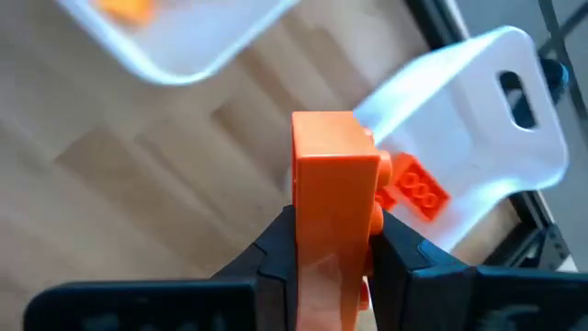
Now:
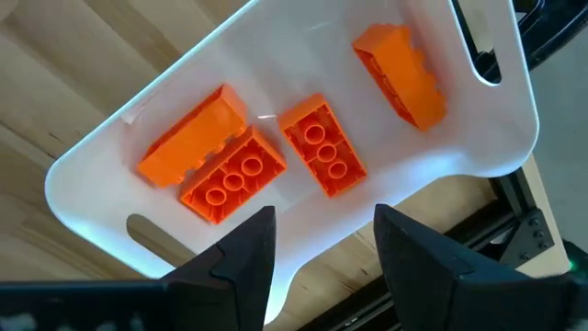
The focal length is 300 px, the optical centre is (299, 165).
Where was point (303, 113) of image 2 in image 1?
[405, 163]
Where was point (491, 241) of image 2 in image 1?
[528, 255]
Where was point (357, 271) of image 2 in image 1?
hidden
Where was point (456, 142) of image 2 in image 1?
[505, 172]
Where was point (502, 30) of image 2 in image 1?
[536, 100]
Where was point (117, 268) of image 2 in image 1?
hidden
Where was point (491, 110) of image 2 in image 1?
[529, 148]
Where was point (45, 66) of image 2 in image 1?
[231, 144]
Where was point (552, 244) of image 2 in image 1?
[568, 253]
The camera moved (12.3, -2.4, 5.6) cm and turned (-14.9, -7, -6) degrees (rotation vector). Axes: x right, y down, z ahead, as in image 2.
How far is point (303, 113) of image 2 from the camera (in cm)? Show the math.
Match in image 1: (405, 163)
Lens distortion: small
With the camera's turn undone = (405, 163) rotated by (14.9, 7, 6) degrees = (457, 95)
Parallax in x = 457 - 303 = 154 px
Pixels from centre = 457 - 299 = 158 px
Depth = (focal length · move right - pixels from centre · move ahead) / parallax = (300 · 12.3 - 158 · 5.6) / 154 = (3690 - 884.8) / 154 = 2805.2 / 154 = 18.2 cm
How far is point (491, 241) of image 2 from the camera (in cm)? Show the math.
Match in image 1: (528, 255)
Lens distortion: small
With the camera's turn undone = (528, 255) rotated by (14.9, 7, 6) degrees = (569, 206)
Parallax in x = 569 - 491 = 78 px
Pixels from centre = 569 - 299 = 270 px
Depth = (focal length · move right - pixels from centre · move ahead) / parallax = (300 · 12.3 - 270 · 5.6) / 78 = (3690 - 1512) / 78 = 2178 / 78 = 27.9 cm
